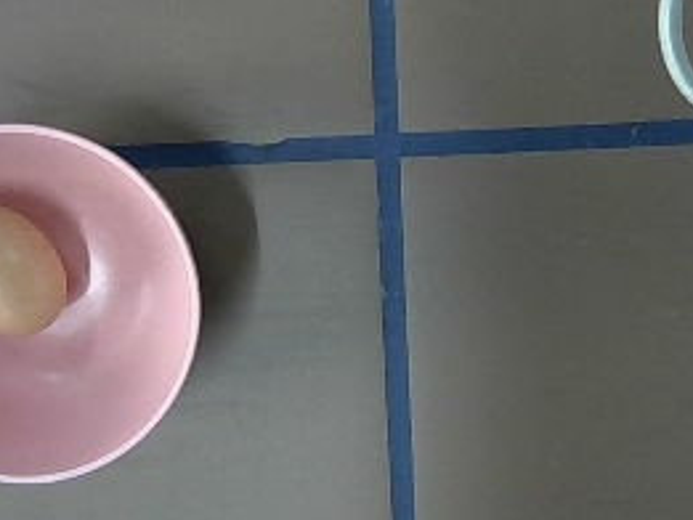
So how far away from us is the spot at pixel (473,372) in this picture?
Estimated at 19.9 in.
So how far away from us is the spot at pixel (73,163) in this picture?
Estimated at 19.3 in.
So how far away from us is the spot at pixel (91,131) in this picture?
Estimated at 19.7 in.
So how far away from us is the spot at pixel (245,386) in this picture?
Estimated at 20.2 in.
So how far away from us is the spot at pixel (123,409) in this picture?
Estimated at 18.5 in.
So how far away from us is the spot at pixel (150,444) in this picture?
Estimated at 20.5 in.
